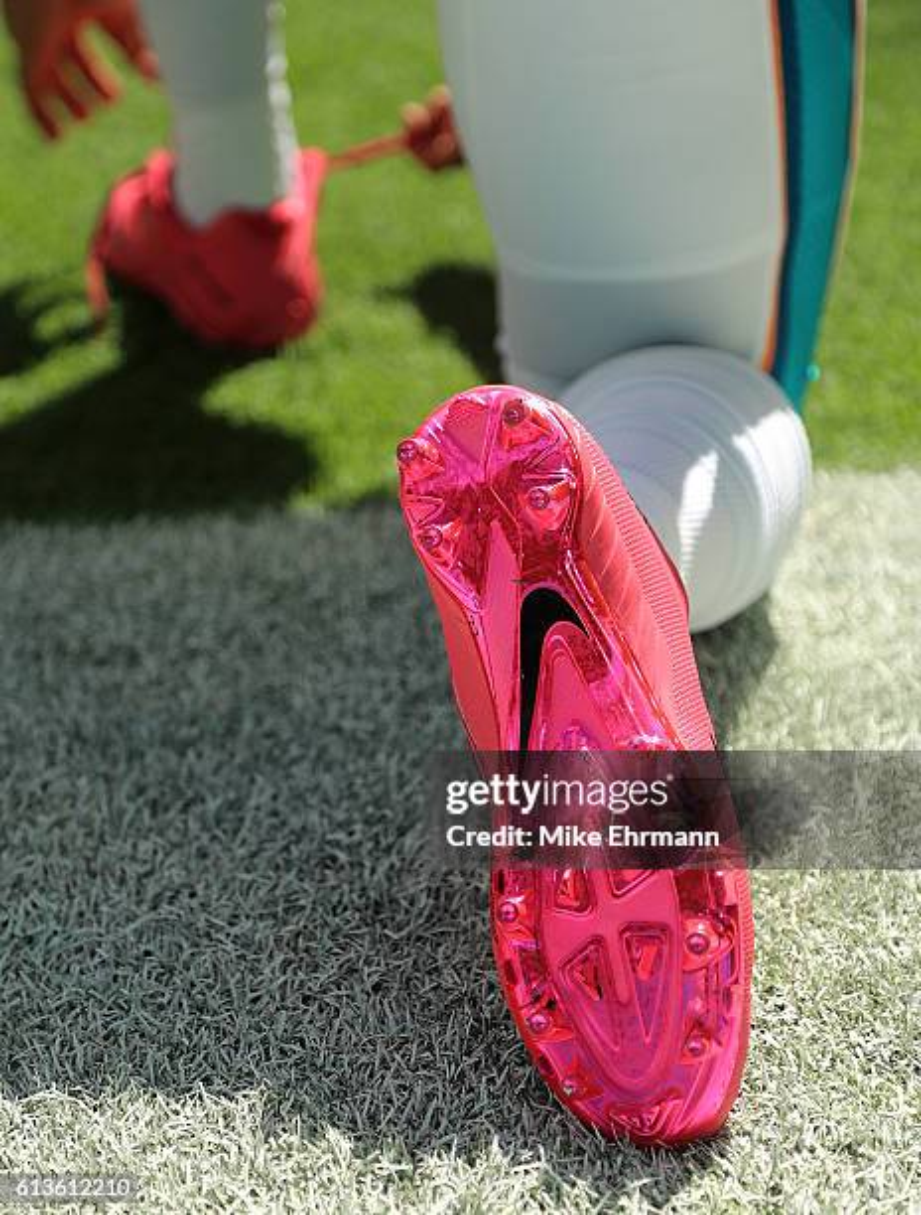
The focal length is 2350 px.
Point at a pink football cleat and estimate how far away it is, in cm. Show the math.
Pixel: (600, 685)
Endpoints: (499, 388), (671, 1138)
Apparent size = sqrt((671 - 499)**2 + (1138 - 388)**2) = 769 px
Physical size ~ 29.5 cm
Distance = focal length * physical size / apparent size = 2350 * 29.5 / 769 = 90.1 cm
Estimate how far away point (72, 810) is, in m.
1.085
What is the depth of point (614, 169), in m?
1.046
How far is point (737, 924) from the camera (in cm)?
89.0
